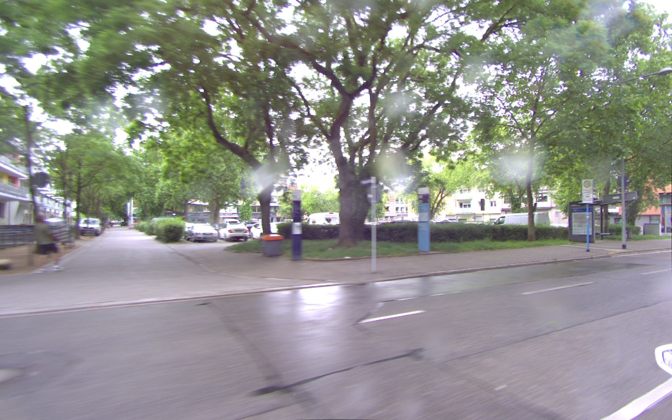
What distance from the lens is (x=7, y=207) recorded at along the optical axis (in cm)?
4510

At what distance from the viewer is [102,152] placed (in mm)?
21707

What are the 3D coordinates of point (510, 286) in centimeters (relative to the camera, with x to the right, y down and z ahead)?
(395, 164, 793)

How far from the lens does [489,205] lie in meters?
64.5

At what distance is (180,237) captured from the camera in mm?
28162

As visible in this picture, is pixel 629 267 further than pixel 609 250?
No

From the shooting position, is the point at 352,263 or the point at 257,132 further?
the point at 257,132

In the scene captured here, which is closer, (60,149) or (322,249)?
(322,249)

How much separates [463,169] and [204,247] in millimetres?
43724

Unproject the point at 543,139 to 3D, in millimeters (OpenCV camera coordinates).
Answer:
(12242, -4172, 20571)

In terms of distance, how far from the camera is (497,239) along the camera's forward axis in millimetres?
18791

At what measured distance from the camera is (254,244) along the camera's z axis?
55.3 feet

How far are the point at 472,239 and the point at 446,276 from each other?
937 cm

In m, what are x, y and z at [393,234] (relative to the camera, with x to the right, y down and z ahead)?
(3.14, 1.18, 19.63)

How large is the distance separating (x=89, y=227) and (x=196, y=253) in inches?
1240

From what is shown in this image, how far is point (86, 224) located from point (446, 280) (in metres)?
41.0

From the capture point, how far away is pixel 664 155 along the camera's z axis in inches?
952

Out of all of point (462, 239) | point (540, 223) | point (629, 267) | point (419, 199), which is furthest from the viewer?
point (540, 223)

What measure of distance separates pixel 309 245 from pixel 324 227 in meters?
7.68

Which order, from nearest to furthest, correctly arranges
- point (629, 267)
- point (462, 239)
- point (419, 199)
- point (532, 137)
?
point (629, 267)
point (419, 199)
point (462, 239)
point (532, 137)

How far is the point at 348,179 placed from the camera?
15044mm

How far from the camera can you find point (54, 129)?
2468 cm

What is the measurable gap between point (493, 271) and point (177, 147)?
22.7 m
